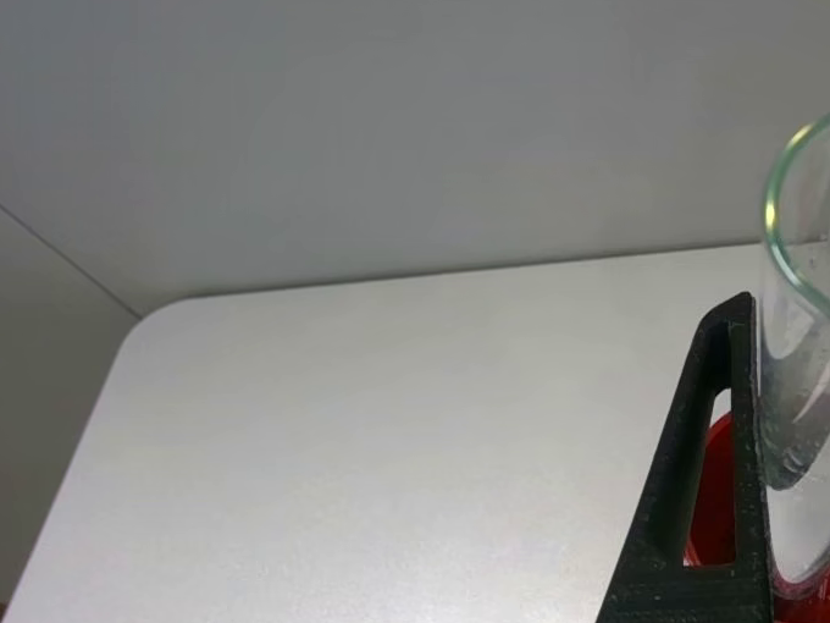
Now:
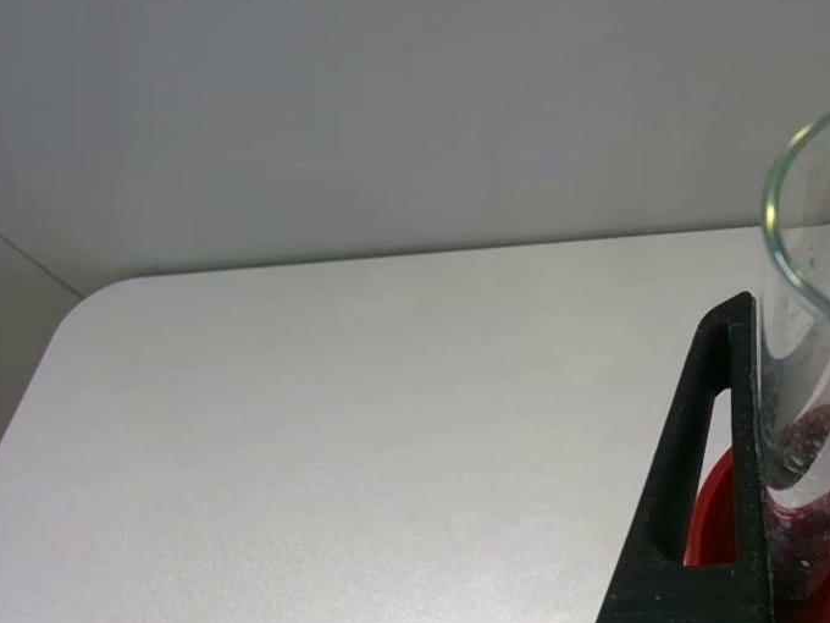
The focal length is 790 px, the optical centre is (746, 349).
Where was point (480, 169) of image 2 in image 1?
[494, 200]
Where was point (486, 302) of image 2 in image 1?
[499, 316]
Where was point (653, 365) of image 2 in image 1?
[647, 368]
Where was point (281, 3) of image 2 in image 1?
[331, 67]
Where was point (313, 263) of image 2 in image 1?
[345, 284]
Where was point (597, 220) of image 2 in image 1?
[596, 243]
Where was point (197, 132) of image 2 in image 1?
[252, 174]
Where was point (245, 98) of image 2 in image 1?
[296, 145]
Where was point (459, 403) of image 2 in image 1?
[479, 404]
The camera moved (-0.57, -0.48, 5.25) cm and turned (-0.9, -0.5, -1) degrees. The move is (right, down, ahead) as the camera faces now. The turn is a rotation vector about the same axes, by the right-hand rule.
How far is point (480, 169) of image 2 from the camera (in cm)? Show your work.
In image 1: (494, 200)
Lens distortion: small
With the camera's turn undone = (494, 200) rotated by (0.9, 0.5, 1) degrees = (504, 183)
Disparity in x = 504 - 480 = 24 px
Pixels from centre = 504 - 746 = -242 px
Depth = (focal length × move right - pixels from centre × move ahead) / disparity = (790 × (-0.57) - (-242) × 5.25) / 24 = (-450.3 - (-1270.5)) / 24 = 820.2 / 24 = 34.2 cm
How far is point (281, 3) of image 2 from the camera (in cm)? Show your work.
In image 1: (331, 67)
Lens distortion: small
With the camera's turn undone = (331, 67) rotated by (0.9, 0.5, 1) degrees = (342, 47)
Disparity in x = 342 - 281 = 61 px
Pixels from centre = 342 - 746 = -404 px
Depth = (focal length × move right - pixels from centre × move ahead) / disparity = (790 × (-0.57) - (-404) × 5.25) / 61 = (-450.3 - (-2121)) / 61 = 1670.7 / 61 = 27.4 cm
